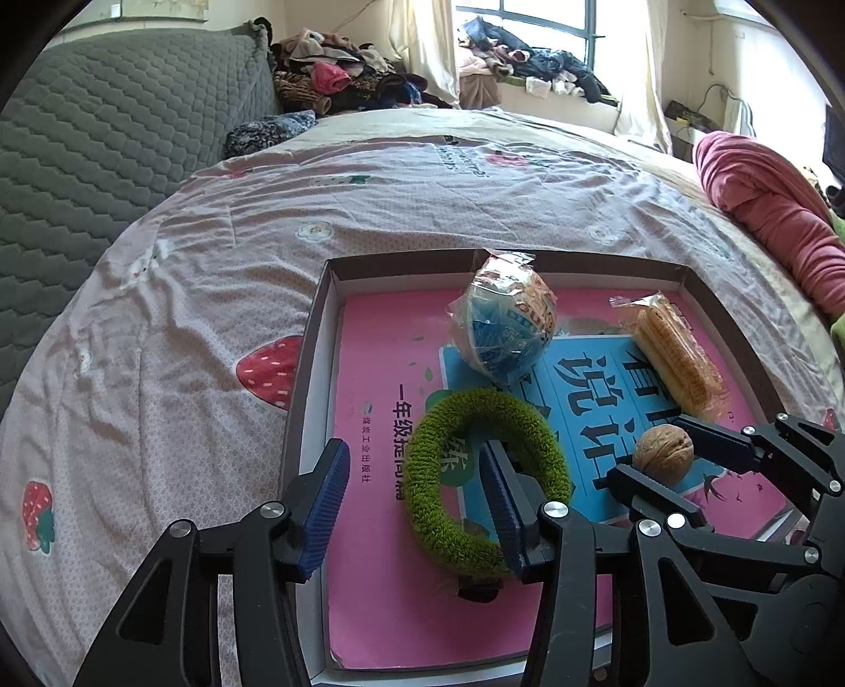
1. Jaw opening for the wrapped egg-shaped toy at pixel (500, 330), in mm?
Maybe 47 mm.
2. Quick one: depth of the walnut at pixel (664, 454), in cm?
I'd say 11.3 cm.
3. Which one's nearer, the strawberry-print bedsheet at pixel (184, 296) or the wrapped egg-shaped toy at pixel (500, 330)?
Pretty sure it's the wrapped egg-shaped toy.
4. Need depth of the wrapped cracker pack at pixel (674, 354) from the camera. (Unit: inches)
6.0 in from the camera.
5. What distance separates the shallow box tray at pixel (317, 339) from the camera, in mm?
Depth: 166 mm.
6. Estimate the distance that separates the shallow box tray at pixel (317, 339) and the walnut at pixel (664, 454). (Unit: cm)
They're about 18.2 cm apart.
